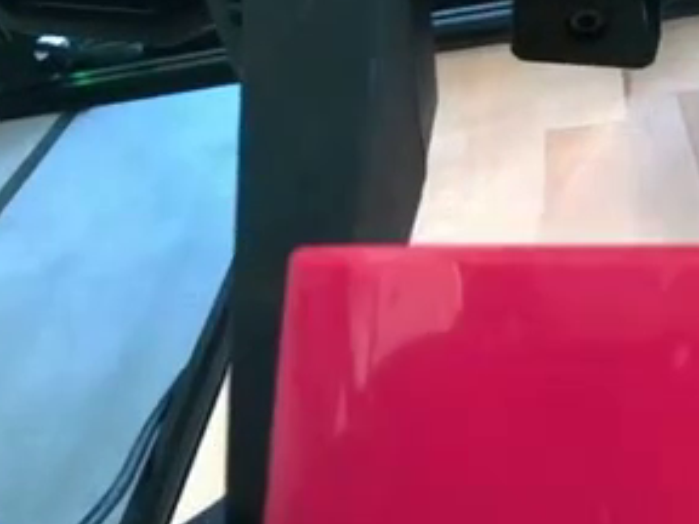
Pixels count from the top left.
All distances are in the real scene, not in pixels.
- What is the direct line distance between the point at column 52, row 90 and the point at column 8, row 508?
- Around 3.3 feet
- Can you tell me which is farther away, the point at column 86, row 219 or the point at column 8, row 508?
- The point at column 86, row 219
- What's the depth of the point at column 654, row 107 in this frame?
- Around 1.3 feet
- Who's closer to the camera, the point at column 52, row 90 or the point at column 3, row 425?
- The point at column 52, row 90
- From this vantage point, how far off is the point at column 440, row 129?
- Around 1.5 feet
- Depth to the point at column 69, row 302, please.
- Around 5.8 feet
